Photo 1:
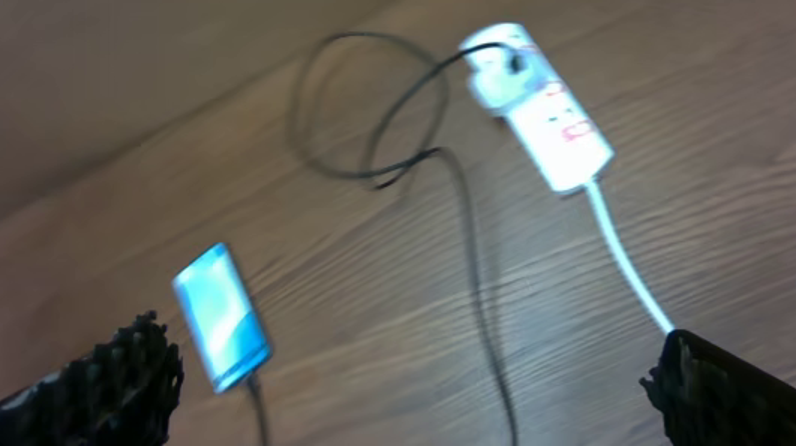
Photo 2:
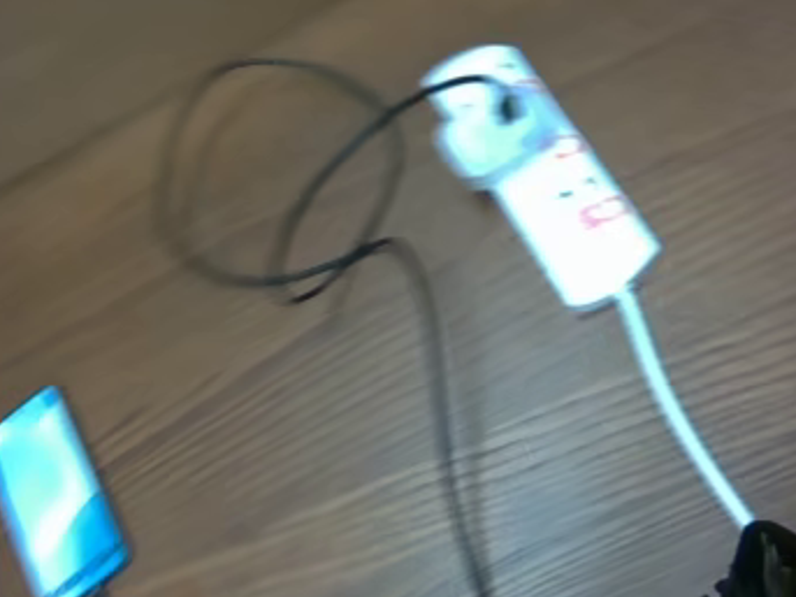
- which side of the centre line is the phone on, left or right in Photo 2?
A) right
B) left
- B
